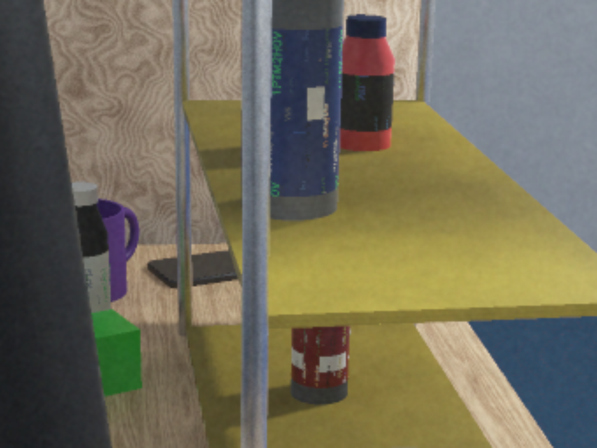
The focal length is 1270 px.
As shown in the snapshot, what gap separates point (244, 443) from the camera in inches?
25.81

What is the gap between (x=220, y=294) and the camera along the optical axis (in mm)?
1288

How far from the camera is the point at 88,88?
1.439 m

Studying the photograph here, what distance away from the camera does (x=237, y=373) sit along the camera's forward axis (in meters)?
1.085

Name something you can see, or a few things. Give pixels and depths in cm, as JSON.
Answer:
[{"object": "bottle", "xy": [366, 85], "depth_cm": 95.2}]

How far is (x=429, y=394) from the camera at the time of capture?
1050mm

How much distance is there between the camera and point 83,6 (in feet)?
4.635

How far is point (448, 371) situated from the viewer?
3.656 ft

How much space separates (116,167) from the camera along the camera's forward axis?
4.821 feet
